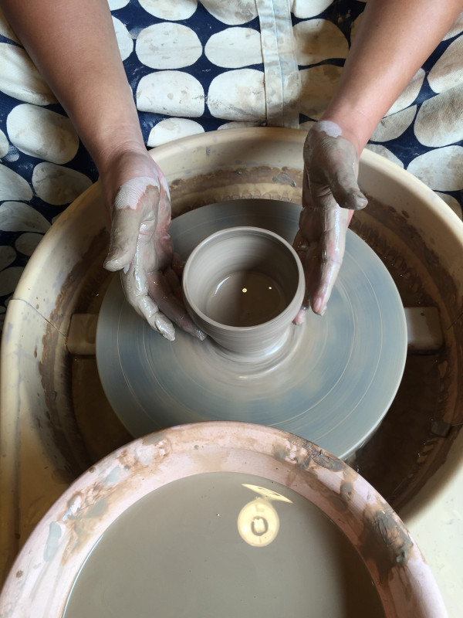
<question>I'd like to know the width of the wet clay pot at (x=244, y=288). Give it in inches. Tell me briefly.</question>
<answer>Around 4 in across.</answer>
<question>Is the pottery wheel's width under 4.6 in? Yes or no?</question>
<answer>no</answer>
